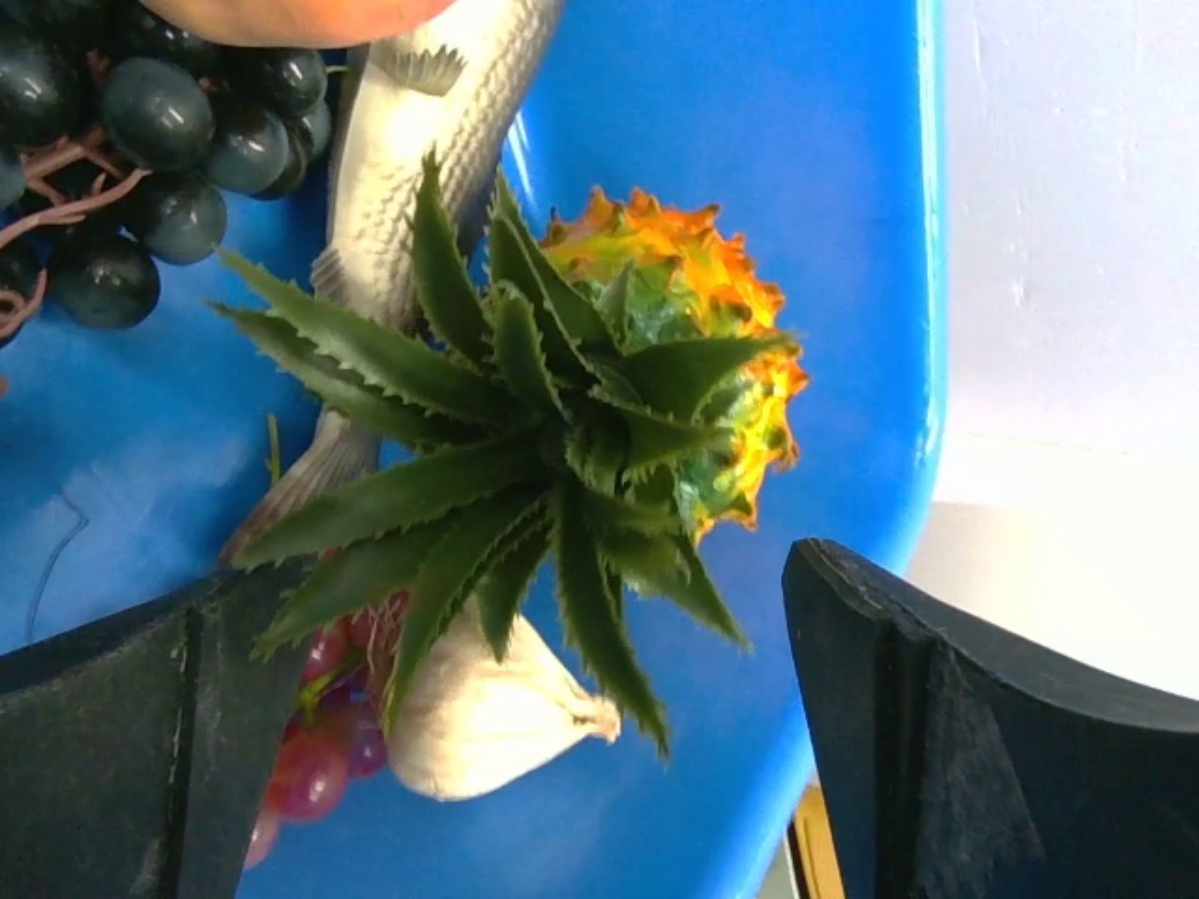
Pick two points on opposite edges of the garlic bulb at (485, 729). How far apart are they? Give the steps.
Real size ≈ 4.1 cm
Edges: (423, 795), (555, 657)
Size in pixels = √((555 - 423)² + (795 - 657)²) = 191 px
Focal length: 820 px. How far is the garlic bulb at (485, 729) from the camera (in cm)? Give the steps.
Depth = focal length · real size / size in pixels = 820 · 4.1 / 191 = 17.6 cm
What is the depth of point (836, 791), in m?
0.12
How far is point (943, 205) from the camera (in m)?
0.23
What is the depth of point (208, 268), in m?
0.18
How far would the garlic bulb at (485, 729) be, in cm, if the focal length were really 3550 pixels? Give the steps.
Depth = focal length · real size / size in pixels = 3550 · 4.1 / 191 = 76.2 cm
